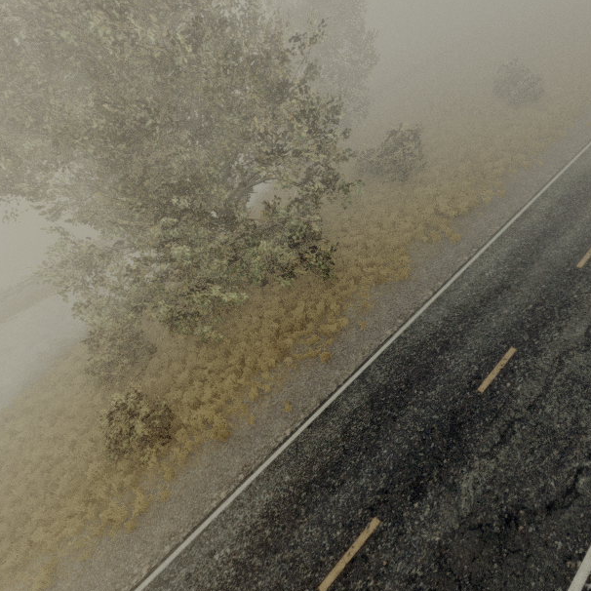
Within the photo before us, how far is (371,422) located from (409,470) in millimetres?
1810

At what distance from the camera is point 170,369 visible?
15.7 m

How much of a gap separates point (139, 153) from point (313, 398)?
35.9 feet

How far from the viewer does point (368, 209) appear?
71.4 feet

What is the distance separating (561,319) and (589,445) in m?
4.59

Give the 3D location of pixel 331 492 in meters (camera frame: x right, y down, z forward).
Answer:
(1.07, 5.99, 9.58)

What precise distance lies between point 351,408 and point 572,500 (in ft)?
19.9

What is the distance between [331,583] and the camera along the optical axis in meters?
8.07

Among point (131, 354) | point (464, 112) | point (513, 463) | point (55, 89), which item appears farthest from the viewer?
point (464, 112)

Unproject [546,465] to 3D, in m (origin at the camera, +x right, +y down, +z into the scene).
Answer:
(6.77, 4.59, 8.61)

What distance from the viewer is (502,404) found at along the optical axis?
1001 cm

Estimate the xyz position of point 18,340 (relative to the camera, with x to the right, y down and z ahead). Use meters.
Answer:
(-21.65, 3.54, 23.98)

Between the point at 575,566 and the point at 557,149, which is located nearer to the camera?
the point at 575,566

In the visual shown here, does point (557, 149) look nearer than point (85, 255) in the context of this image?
No

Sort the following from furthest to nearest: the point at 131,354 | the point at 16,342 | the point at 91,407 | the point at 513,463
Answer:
the point at 16,342 → the point at 131,354 → the point at 91,407 → the point at 513,463

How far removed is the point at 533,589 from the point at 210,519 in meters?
8.62

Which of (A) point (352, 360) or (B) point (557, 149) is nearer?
(A) point (352, 360)

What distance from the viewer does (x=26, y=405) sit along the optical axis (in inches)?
660

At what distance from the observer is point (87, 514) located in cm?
1125

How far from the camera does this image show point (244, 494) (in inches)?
407

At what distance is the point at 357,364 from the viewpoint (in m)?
12.9

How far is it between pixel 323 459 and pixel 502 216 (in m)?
15.8

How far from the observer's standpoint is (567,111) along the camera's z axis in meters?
23.9
